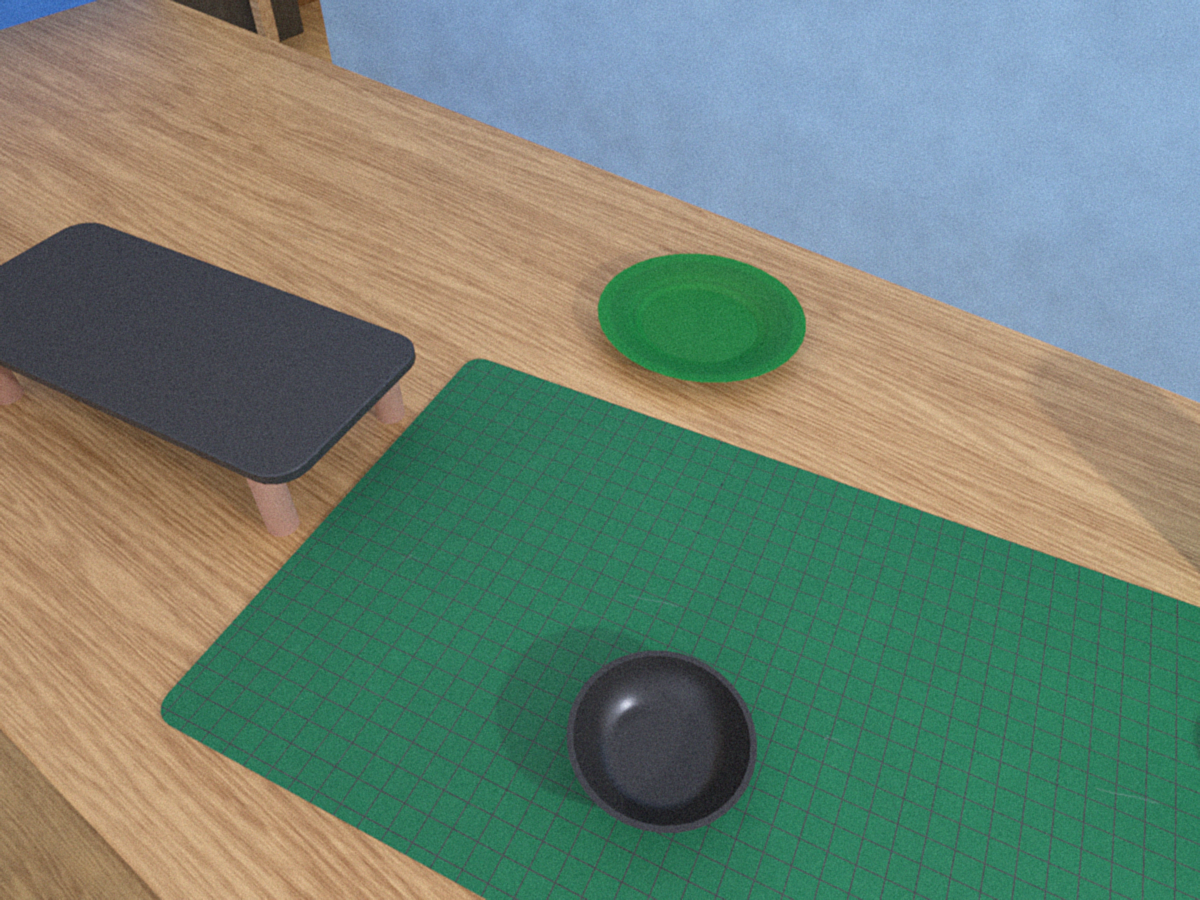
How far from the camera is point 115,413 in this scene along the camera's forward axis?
1.556 feet

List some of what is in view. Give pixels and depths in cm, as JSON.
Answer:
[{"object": "bowl", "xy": [661, 741], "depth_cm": 41.0}]

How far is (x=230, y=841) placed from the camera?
379 mm

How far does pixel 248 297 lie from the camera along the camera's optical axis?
54.5 cm

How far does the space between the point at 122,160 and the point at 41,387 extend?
310mm

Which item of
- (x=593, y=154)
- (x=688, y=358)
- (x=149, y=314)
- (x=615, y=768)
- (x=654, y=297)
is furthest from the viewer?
(x=593, y=154)

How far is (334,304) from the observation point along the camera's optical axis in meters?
0.645

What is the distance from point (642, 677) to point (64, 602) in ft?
1.027

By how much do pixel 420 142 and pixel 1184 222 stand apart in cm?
71.8

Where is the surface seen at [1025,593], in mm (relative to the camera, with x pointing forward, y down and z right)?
(480, 80, 238)

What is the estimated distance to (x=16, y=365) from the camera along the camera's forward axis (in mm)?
496

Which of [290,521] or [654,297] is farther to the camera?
[654,297]

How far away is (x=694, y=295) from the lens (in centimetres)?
65.8

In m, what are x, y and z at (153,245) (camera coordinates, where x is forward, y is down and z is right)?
(0.581, -0.139, -0.303)

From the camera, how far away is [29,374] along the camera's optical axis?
49.4 cm

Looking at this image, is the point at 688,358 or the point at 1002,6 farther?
the point at 1002,6

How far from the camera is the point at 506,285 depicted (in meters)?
0.667

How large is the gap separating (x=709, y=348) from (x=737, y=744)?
0.303m
